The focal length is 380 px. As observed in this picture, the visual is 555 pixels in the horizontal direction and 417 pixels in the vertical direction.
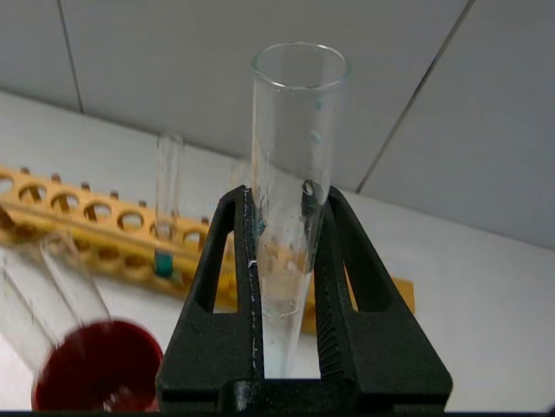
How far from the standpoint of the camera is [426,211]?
1.731 ft

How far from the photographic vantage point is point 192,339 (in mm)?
77

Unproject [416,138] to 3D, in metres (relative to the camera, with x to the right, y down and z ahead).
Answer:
(0.159, -0.080, 0.445)

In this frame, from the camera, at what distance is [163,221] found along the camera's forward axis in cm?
30.0

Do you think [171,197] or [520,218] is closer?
[171,197]

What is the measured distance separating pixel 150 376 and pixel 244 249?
0.761 feet

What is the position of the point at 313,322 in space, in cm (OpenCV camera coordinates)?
(3.5, 11.3, 37.5)

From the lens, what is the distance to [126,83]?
464 millimetres

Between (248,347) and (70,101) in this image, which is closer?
(248,347)

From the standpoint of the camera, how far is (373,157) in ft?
1.566

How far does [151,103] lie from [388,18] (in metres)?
0.294

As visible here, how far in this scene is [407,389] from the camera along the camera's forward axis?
0.068m

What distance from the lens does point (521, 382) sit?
15.82 inches

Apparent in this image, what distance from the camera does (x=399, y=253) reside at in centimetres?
47.4

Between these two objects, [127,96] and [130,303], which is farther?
[127,96]

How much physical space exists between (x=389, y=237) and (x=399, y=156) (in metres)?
0.102

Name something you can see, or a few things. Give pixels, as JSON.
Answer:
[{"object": "clear glass test tube", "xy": [296, 116]}]

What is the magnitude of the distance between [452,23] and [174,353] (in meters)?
0.380
